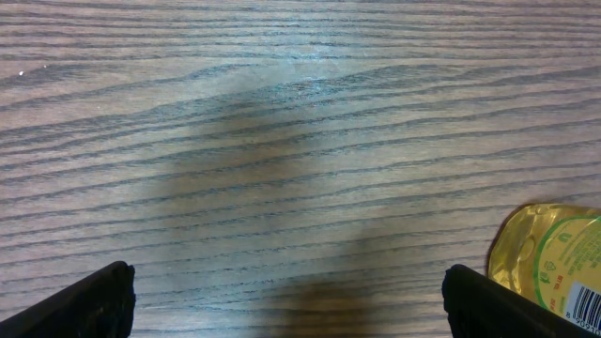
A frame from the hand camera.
The barcode at (x=585, y=305) sits 11.8 cm from the camera.
For the TCP to aim directly at the barcode at (x=585, y=305), the required in-plane correction is 11.2 cm to the right and 2.7 cm down.
